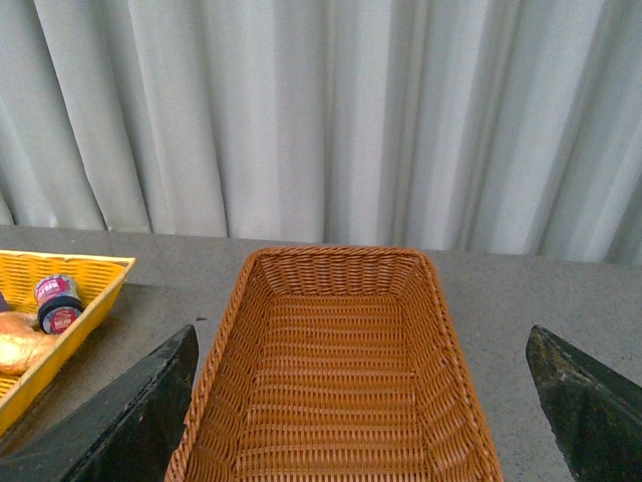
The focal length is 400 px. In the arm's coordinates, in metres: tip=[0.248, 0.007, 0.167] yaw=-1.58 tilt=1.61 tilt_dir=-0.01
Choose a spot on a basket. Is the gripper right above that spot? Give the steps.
Basket: pixel (335, 379)
Spot straight below the gripper: below the picture
Offset right in the picture ≈ 0.000 m
Offset up in the picture ≈ 0.237 m
Picture right, in the arm's axes = (cos(yaw), sin(yaw)) = (cos(-1.58), sin(-1.58)) = (-0.009, -1.000)
Picture up, in the arm's axes = (-sin(yaw), cos(yaw)) = (1.000, -0.009)
Move = offset right · picture right + offset up · picture up = 0.000 · (-0.009, -1.000) + 0.237 · (1.000, -0.009) = (0.237, -0.002) m
New position = tip + move = (0.248, 0.007) + (0.237, -0.002) = (0.485, 0.005) m
Length of the move = √(0.237² + (-0.002)²) = 0.237 m
Lined up (within 0.02 m)? 0.237 ≥ 0.02, so no
